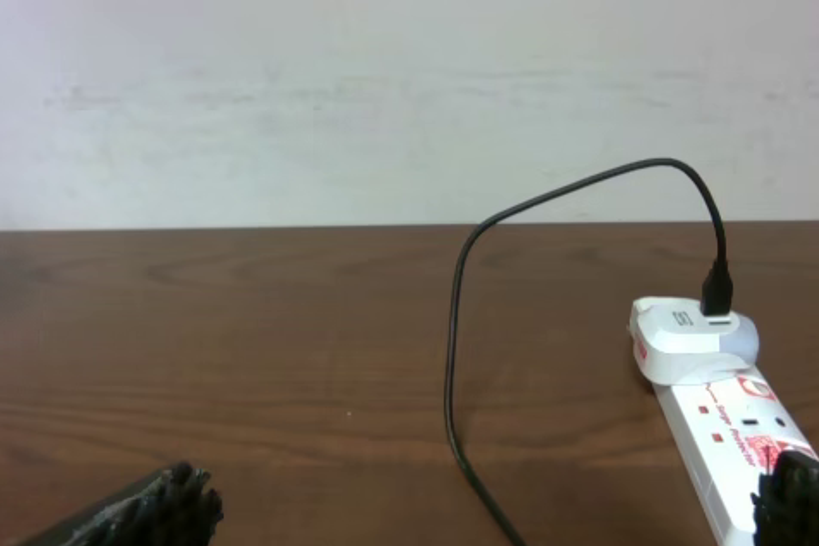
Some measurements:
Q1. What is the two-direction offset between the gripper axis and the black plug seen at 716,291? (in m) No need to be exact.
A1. Right: 0.15 meters, down: 0.06 meters.

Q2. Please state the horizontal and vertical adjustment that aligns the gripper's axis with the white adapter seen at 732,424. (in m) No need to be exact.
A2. Right: 0.14 meters, down: 0.11 meters.

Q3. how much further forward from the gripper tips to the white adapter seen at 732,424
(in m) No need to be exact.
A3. ~0.18 meters.

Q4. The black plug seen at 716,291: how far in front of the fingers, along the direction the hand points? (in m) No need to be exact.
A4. ~0.24 meters.

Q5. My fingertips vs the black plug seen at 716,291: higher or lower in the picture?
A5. Lower.

